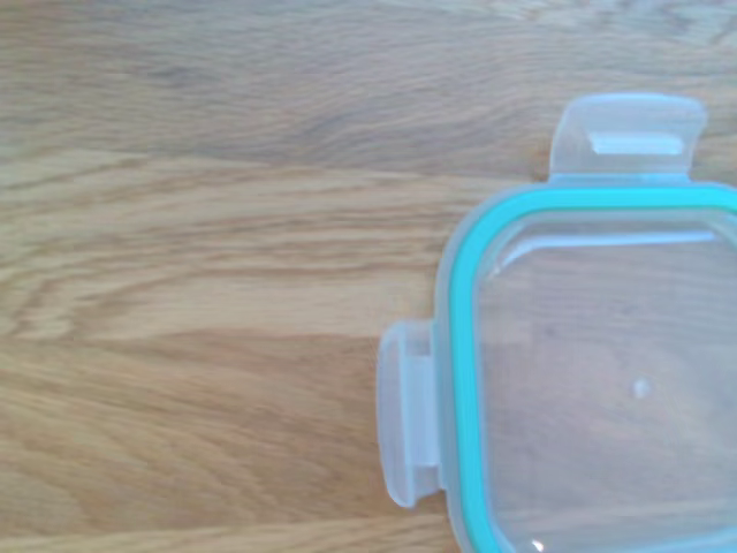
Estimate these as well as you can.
In three-dimensional space, how far apart are pixel x=480, y=110 and pixel x=590, y=105? Answer: 3.8 cm
Give the depth of pixel x=480, y=110 relative to the camera. Answer: 21.7 cm
Could you estimate how far pixel x=713, y=414 is from the camera? Answer: 23.2 cm
Estimate how far from the lens pixel x=683, y=325 is. Answer: 23.0 cm
Pixel x=24, y=48 or pixel x=609, y=498, farther from camera? Answer: pixel x=609, y=498
Compute the depth of pixel x=399, y=168 in camera coordinates. Answer: 20.9 cm
How far into the scene is pixel x=590, y=105, counting from the camera? Answer: 22.6 cm
